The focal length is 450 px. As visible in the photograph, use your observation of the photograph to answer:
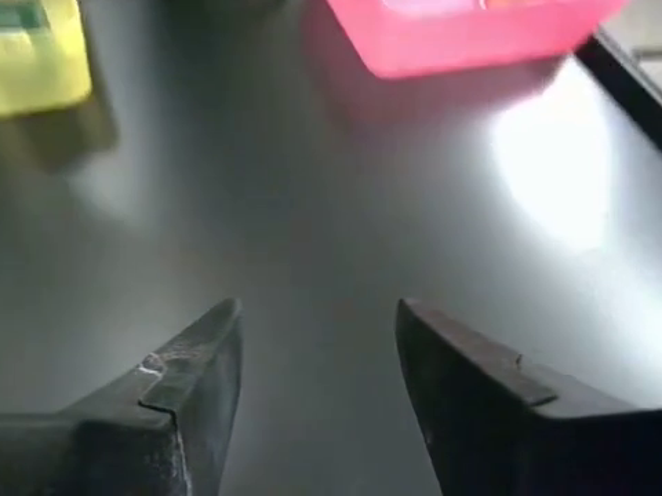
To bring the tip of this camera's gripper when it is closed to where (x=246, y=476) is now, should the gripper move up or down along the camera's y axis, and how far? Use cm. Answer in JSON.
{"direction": "down", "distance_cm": 9.9}

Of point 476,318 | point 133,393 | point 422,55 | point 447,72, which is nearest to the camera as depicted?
point 133,393

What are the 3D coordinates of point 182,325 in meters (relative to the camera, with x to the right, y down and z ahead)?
(-0.088, 0.046, 0.257)

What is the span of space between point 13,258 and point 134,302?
81mm

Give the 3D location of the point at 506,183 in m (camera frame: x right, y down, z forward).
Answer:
(0.135, -0.050, 0.364)

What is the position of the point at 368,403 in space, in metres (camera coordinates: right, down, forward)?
(0.021, 0.088, 0.259)

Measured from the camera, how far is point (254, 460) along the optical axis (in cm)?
23.1

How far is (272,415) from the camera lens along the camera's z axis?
244mm

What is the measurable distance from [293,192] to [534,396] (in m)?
0.27

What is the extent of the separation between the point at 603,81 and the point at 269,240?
14.72 inches

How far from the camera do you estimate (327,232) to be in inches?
12.19

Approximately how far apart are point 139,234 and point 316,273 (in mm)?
117

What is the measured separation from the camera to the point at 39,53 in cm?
27.0

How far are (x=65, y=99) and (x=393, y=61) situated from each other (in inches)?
10.29

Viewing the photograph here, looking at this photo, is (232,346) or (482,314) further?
(482,314)

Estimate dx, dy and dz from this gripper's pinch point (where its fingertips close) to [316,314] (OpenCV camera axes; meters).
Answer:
(-0.009, 0.023, 0.169)

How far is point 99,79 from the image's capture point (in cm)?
34.0

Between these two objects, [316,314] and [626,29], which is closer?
[316,314]

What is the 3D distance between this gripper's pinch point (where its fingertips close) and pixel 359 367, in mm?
167

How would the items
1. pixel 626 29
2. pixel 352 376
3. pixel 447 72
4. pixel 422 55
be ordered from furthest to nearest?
1. pixel 626 29
2. pixel 447 72
3. pixel 422 55
4. pixel 352 376

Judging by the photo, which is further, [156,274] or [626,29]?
[626,29]

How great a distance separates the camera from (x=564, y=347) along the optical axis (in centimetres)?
30.2

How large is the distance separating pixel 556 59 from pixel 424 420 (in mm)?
473

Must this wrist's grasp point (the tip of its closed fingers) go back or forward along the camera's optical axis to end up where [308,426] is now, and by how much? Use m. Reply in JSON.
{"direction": "forward", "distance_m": 0.136}

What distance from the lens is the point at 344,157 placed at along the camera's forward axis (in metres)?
0.35

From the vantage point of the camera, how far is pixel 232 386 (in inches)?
3.55

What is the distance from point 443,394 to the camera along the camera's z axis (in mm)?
85
